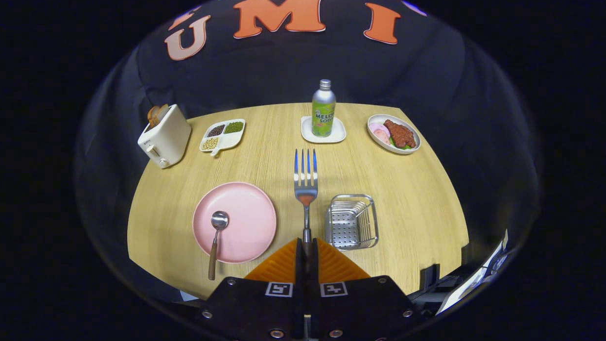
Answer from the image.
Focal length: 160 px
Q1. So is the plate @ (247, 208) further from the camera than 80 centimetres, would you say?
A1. no

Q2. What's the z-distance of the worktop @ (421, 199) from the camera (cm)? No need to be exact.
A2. 34 centimetres

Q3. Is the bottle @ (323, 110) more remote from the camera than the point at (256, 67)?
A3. no

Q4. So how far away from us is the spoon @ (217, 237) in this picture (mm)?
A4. 299 millimetres

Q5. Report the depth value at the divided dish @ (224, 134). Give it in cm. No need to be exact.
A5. 52 centimetres

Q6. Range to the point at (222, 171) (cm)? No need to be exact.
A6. 43 centimetres

